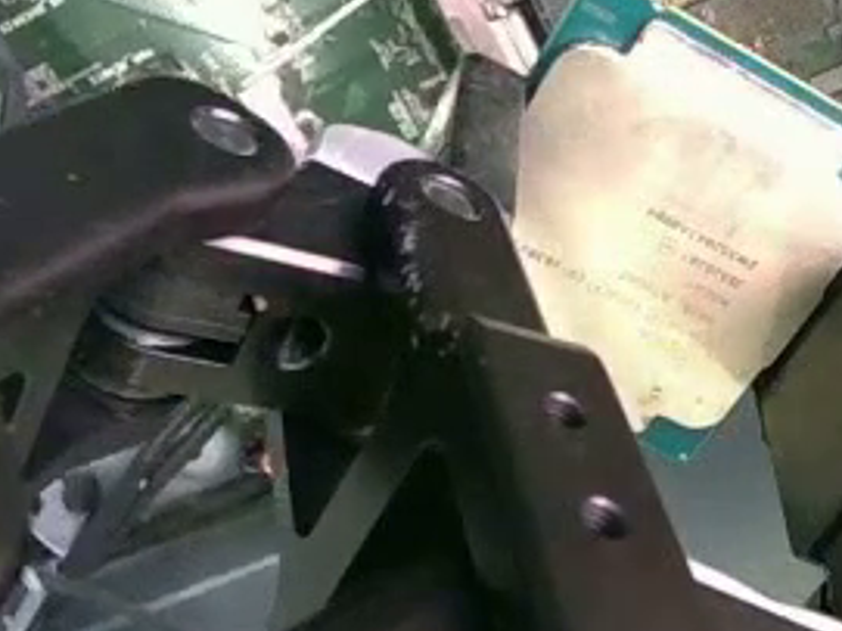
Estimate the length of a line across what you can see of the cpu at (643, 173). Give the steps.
Physical size ≈ 4.5 cm
Opposite edges: (528, 72), (806, 316)
Size in pixels = √((806 − 528)² + (316 − 72)²) = 370 px
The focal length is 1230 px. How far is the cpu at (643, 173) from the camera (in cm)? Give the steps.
Distance from the camera = focal length × physical size / size in pixels = 1230 × 4.5 / 370 = 15.0 cm
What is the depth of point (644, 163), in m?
0.140
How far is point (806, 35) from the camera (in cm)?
26.0
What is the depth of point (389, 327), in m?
0.103
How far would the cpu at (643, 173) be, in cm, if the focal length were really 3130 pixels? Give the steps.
Distance from the camera = focal length × physical size / size in pixels = 3130 × 4.5 / 370 = 38.1 cm
